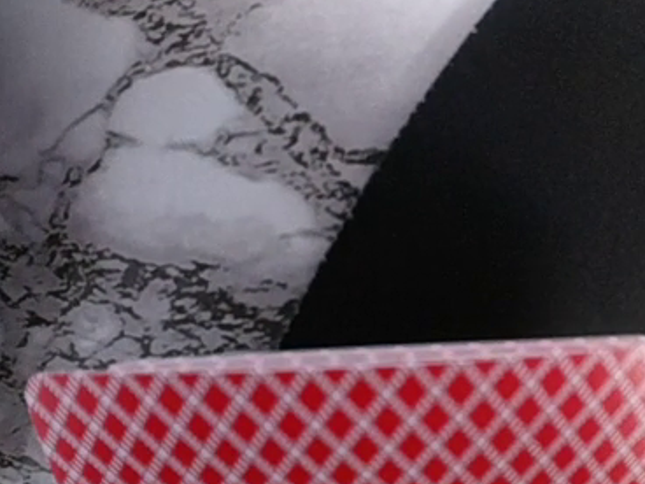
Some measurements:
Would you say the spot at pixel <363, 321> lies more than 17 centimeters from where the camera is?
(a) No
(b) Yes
(a)
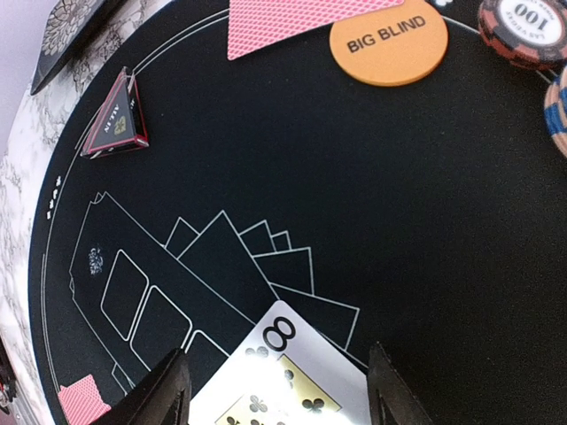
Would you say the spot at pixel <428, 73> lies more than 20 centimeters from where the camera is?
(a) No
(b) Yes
(a)
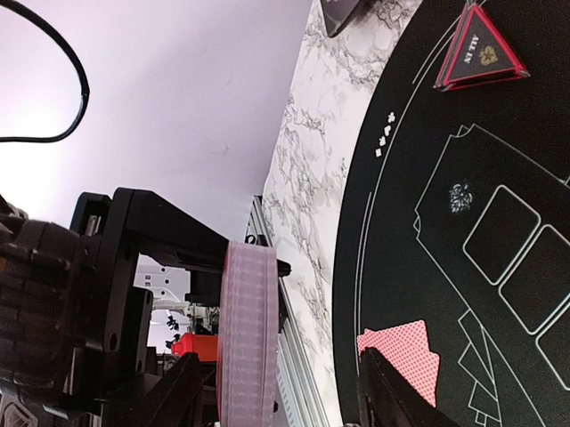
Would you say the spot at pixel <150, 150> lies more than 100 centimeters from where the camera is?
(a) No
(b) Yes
(a)
